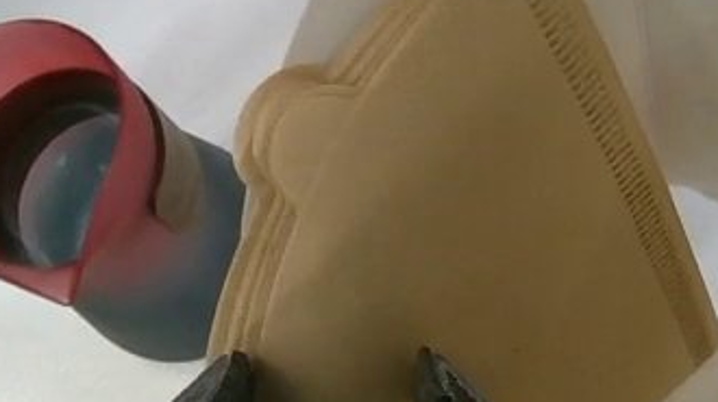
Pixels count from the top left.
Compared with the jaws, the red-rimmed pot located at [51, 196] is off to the left.
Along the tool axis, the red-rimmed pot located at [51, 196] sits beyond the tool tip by 11.9 centimetres.
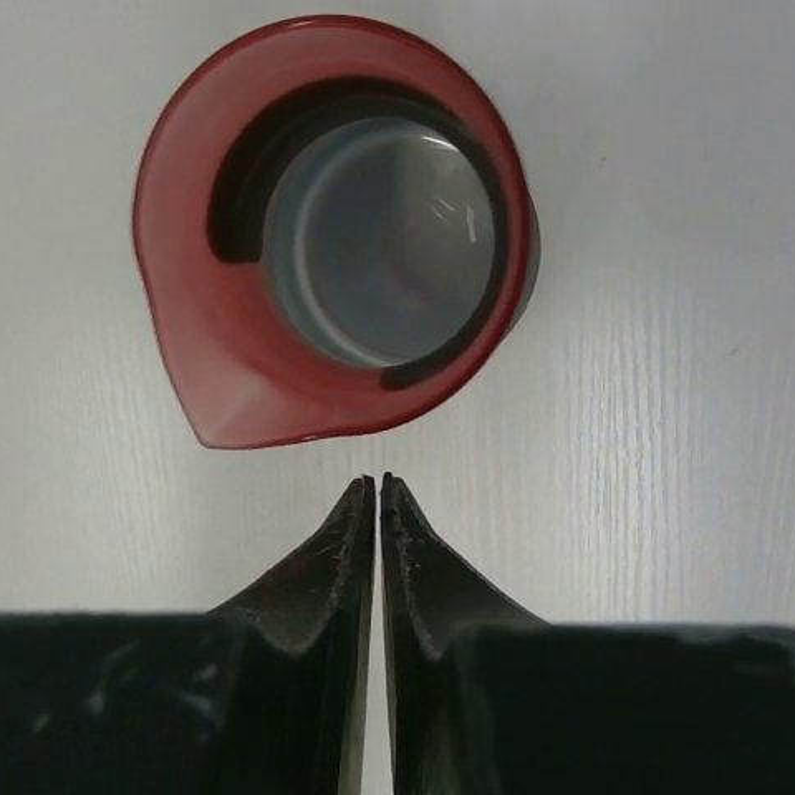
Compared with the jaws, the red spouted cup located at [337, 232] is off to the left.
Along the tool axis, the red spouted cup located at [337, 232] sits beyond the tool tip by 12.2 centimetres.
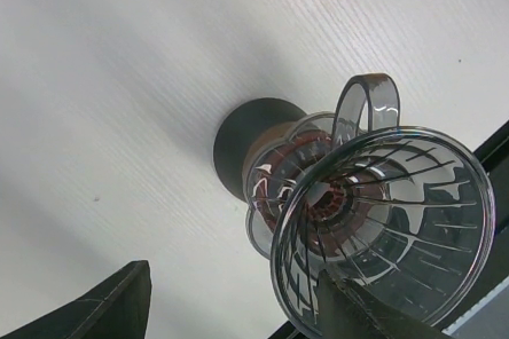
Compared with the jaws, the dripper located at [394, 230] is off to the right.
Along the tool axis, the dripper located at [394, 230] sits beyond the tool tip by 6.8 centimetres.
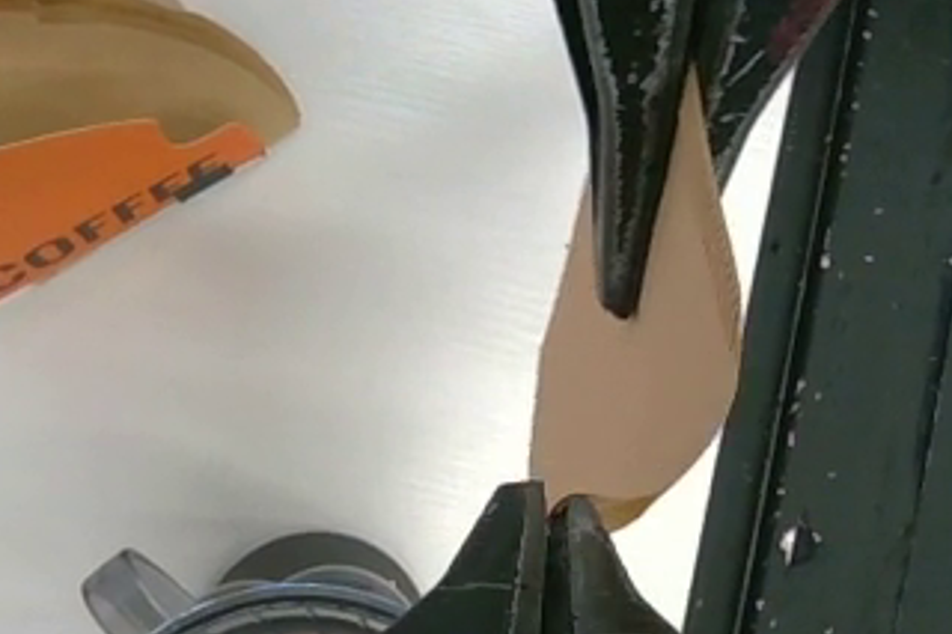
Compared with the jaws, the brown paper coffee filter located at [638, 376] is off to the right.
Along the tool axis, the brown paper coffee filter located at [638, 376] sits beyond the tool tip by 2.9 centimetres.
